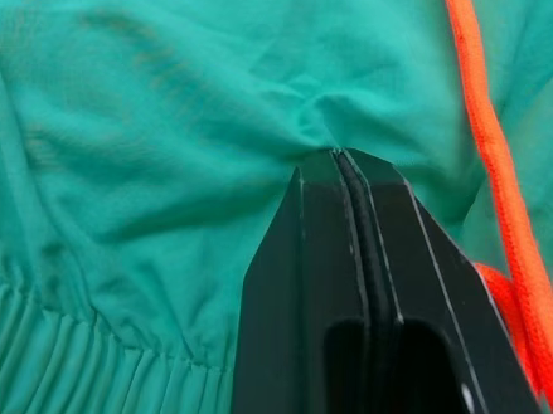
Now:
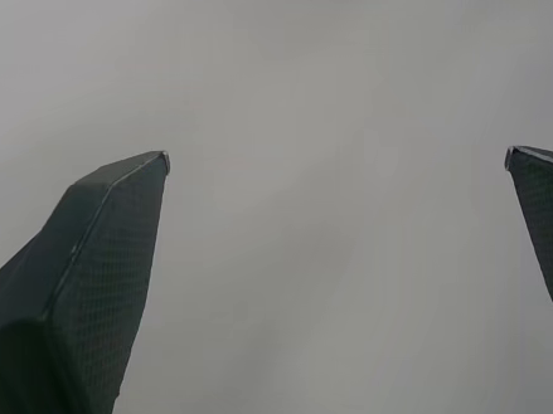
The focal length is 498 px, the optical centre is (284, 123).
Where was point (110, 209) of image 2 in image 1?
on the gripper
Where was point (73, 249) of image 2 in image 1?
on the gripper
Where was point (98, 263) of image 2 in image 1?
on the gripper
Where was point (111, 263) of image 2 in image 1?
on the gripper
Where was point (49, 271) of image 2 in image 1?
on the gripper
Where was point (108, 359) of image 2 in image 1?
on the gripper
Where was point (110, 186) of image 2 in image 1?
on the gripper
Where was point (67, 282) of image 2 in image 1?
on the gripper
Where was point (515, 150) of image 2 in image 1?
on the gripper
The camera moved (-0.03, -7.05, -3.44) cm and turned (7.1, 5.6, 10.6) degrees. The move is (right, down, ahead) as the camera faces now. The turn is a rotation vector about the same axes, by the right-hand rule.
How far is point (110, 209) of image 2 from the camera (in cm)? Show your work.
Match in image 1: it moves with the camera, so can't triangulate
Estimated depth ~ 7.0 cm
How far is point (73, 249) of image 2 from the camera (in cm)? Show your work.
Match in image 1: it moves with the camera, so can't triangulate
Estimated depth ~ 6.1 cm
